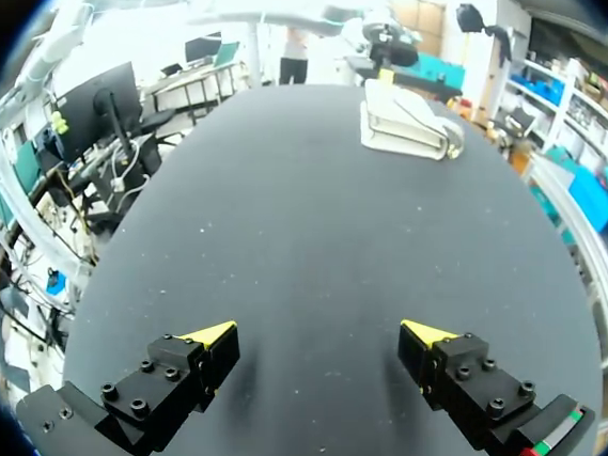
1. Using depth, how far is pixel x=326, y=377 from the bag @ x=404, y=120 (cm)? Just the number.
33.0
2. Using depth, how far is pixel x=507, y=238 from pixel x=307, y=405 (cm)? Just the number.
28.3
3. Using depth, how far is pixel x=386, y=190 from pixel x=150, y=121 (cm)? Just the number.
260.3
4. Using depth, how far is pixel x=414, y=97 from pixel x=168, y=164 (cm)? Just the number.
46.8
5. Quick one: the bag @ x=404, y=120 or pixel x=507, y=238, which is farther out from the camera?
bag @ x=404, y=120
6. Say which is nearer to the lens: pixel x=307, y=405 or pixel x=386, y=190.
pixel x=307, y=405
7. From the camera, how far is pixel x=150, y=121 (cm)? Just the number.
181.8
